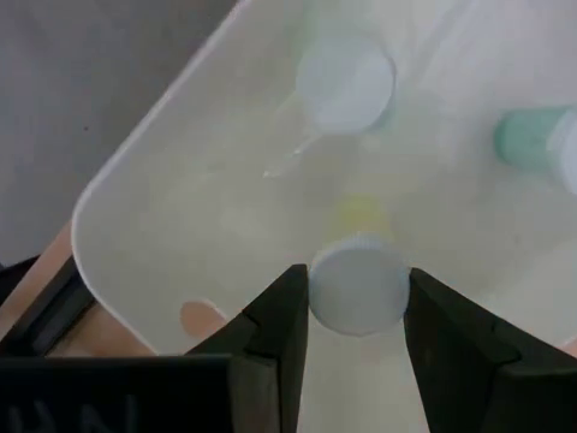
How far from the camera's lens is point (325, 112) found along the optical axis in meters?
0.10

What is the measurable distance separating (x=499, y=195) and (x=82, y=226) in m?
0.15

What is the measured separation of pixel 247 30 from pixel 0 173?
143.7cm

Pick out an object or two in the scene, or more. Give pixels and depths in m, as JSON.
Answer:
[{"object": "white-capped bottle", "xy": [357, 285], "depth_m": 0.092}]

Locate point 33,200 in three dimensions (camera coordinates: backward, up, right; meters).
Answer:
(-1.250, 0.049, -0.771)

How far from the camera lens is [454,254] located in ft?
0.56

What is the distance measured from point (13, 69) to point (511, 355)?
4.642 feet

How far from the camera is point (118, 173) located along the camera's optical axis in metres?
0.11

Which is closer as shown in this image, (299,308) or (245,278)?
(299,308)

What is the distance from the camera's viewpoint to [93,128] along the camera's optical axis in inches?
44.93

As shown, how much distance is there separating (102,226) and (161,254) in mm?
27

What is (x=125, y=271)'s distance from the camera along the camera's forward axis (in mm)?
125

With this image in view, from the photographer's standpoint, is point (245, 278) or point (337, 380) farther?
point (337, 380)

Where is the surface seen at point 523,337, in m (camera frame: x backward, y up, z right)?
(-0.061, -0.020, 0.039)

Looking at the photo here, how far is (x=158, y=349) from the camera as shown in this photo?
120 mm

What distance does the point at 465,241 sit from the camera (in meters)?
0.17

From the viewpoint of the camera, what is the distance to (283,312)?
76 millimetres

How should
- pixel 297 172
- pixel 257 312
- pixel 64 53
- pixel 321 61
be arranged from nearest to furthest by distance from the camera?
pixel 257 312 < pixel 321 61 < pixel 297 172 < pixel 64 53
